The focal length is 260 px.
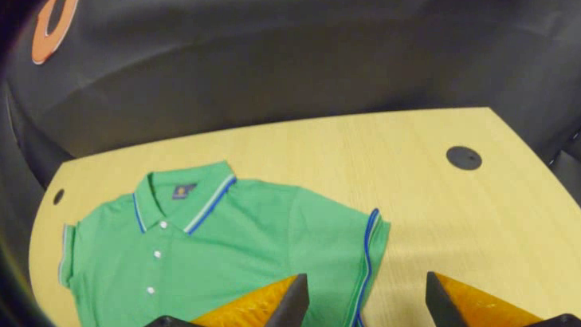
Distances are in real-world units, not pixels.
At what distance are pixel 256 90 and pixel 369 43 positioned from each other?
0.652 ft

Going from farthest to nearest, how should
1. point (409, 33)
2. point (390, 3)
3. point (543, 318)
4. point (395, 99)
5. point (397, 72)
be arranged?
point (395, 99), point (397, 72), point (409, 33), point (390, 3), point (543, 318)

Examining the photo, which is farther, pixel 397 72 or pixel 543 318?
pixel 397 72

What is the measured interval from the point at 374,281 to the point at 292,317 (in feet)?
0.40

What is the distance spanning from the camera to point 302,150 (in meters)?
0.38

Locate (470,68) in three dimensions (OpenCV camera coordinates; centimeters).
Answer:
(29.8, -19.7, 33.4)

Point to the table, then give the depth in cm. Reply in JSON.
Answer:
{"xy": [491, 233], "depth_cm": 19.9}

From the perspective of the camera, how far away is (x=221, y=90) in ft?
1.34

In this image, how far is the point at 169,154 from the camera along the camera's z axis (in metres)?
0.44

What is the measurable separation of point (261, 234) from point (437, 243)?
7.39 inches

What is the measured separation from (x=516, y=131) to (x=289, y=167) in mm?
507

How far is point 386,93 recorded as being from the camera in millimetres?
400

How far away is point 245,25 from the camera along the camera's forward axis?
32.3cm

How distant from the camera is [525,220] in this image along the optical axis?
0.19 metres

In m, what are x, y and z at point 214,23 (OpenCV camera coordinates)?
(-0.132, -0.231, 0.320)

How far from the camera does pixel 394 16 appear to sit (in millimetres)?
293

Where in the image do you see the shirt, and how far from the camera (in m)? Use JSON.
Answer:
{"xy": [204, 250], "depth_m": 0.268}

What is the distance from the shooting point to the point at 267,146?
0.41 m

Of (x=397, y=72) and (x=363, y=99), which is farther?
(x=363, y=99)
